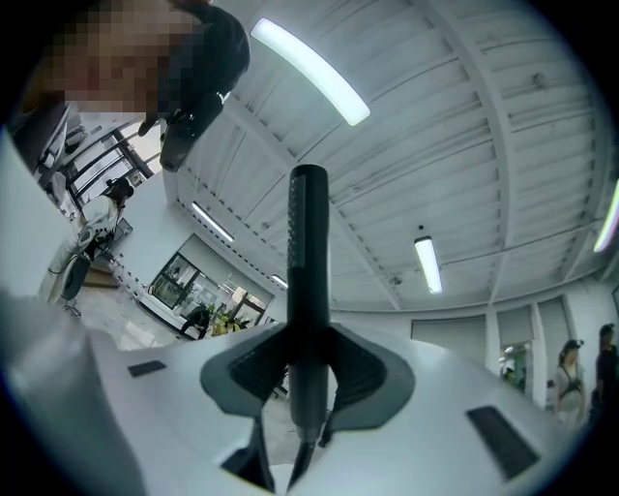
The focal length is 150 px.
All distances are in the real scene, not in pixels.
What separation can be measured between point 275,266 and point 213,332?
8.633 ft

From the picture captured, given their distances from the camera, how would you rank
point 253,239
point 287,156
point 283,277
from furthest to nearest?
point 283,277 > point 253,239 > point 287,156

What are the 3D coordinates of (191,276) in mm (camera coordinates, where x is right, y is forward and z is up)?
(-3371, 3436, -739)

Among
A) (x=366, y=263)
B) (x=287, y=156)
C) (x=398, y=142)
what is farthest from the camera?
(x=366, y=263)

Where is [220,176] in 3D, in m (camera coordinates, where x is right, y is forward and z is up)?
(-1.482, 2.008, 1.200)

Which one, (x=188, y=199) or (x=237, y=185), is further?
(x=188, y=199)

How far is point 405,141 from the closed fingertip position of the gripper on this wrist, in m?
1.50

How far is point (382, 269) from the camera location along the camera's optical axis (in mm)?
2269

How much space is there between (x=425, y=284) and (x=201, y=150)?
13.959ft

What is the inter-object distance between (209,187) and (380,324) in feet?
15.11

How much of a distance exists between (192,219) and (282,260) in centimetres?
301.4

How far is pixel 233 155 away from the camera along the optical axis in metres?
1.62

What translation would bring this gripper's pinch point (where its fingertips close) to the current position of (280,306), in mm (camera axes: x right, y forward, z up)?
(-1026, 4673, -1875)

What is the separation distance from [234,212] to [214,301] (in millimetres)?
2848

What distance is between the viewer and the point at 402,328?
2.58 meters

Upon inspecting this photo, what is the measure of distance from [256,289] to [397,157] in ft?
16.06

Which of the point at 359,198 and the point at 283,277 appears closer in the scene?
the point at 359,198

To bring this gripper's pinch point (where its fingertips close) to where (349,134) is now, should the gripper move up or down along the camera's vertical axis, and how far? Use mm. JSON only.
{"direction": "up", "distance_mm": 1079}

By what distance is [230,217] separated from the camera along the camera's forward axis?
8.672 ft

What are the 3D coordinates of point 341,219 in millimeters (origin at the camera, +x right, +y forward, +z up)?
(386, 1782, 388)

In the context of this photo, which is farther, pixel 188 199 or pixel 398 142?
pixel 188 199

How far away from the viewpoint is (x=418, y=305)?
97.40 inches

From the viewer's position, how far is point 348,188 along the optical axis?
1.48 metres

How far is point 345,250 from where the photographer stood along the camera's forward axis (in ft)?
7.41

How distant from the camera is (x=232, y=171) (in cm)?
185.5

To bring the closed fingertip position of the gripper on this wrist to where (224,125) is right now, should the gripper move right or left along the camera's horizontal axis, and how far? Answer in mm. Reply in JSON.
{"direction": "left", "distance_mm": 1045}

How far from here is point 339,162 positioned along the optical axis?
130.3 centimetres
